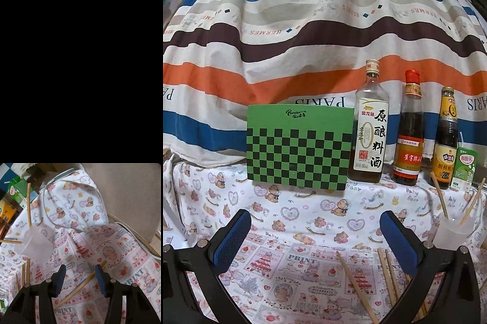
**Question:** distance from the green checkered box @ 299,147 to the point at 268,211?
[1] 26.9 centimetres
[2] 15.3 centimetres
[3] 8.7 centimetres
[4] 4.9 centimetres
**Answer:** 2

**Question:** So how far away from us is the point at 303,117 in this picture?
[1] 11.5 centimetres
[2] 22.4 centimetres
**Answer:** 2

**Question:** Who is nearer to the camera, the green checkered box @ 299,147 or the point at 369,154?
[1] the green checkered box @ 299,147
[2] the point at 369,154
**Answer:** 1

